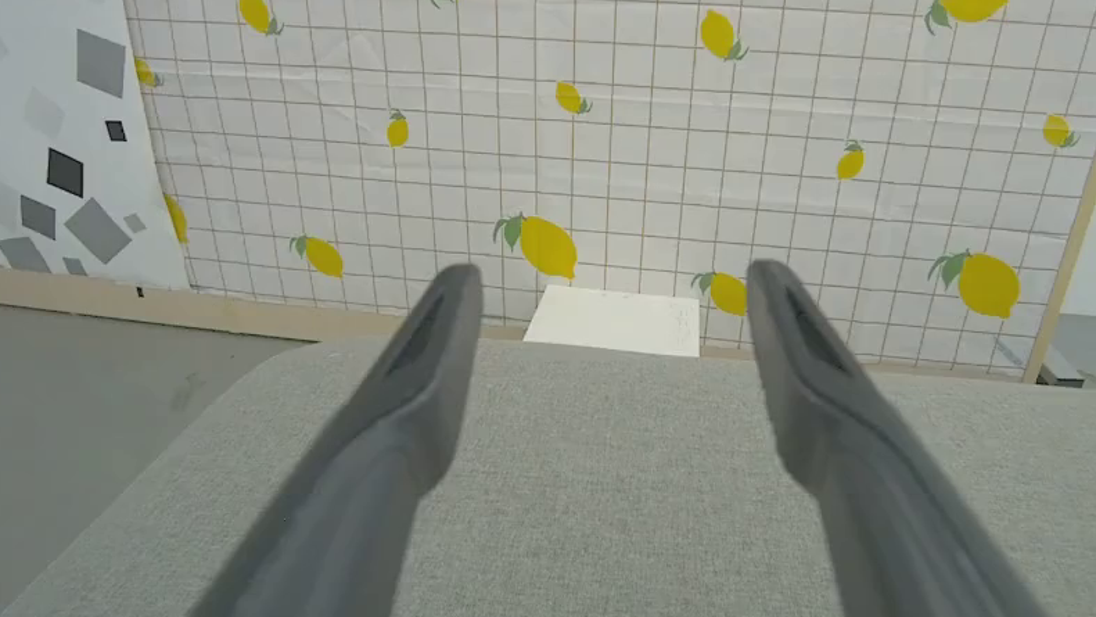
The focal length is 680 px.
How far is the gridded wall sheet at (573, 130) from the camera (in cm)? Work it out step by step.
True span ≈ 126.1 cm
Endpoints: (146, 101), (1090, 167)
Span in the image = √((1090 − 146)² + (167 − 101)²) = 946 px
Depth = focal length × true span / span in the image = 680 × 126.1 / 946 = 90.6 cm
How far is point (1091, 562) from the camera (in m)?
0.278
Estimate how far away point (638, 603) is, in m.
0.262
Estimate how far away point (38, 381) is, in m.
1.019
